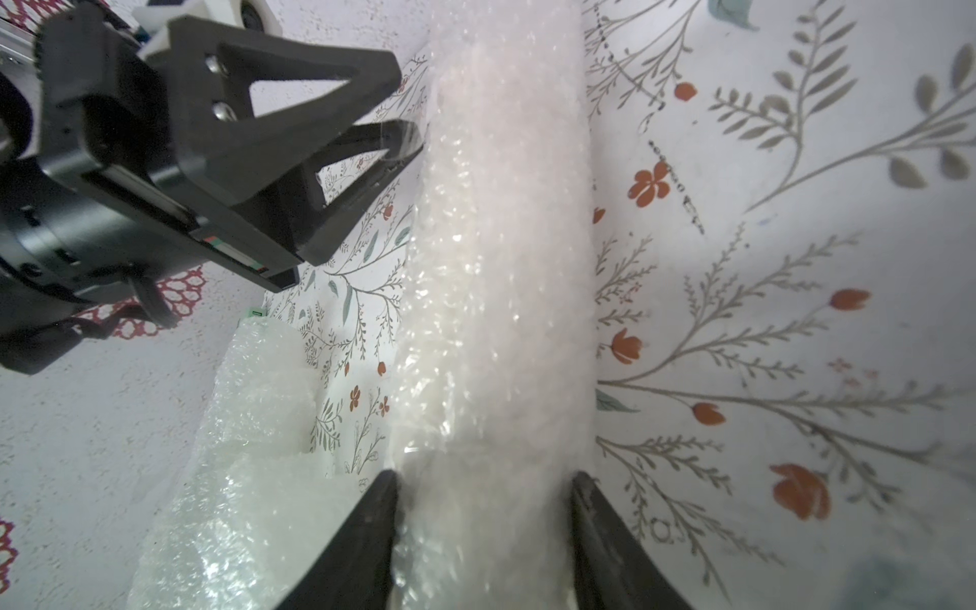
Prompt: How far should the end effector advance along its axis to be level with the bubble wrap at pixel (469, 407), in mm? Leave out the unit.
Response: 8

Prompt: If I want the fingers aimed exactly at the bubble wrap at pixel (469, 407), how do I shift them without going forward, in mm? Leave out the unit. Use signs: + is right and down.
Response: (-5, -22)

